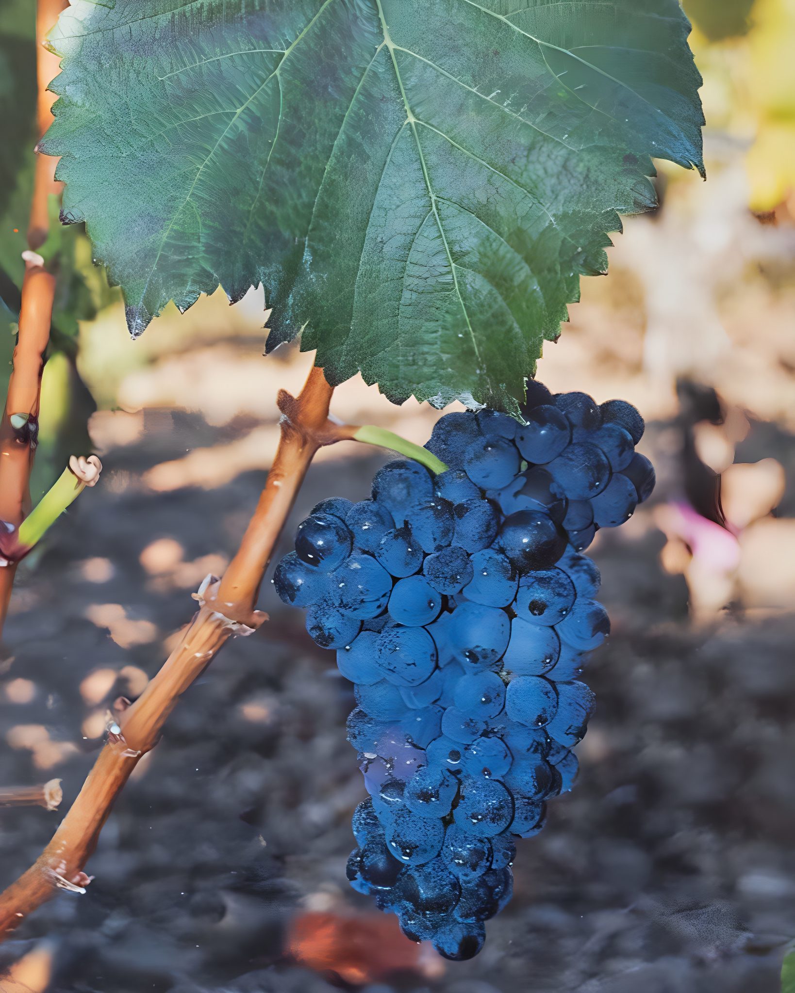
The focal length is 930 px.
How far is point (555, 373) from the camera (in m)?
0.259
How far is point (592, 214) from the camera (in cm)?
19.9
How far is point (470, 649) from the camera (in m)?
0.212
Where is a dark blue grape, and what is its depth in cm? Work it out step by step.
Location: (479, 634)
Edges: (477, 604), (480, 667)
Size in the image = √((480 − 477)² + (667 − 604)²) = 63 px
Real size ≈ 1.4 cm
Depth = focal length × real size ÷ size in the image = 930 × 1.4 ÷ 63 = 20.7 cm
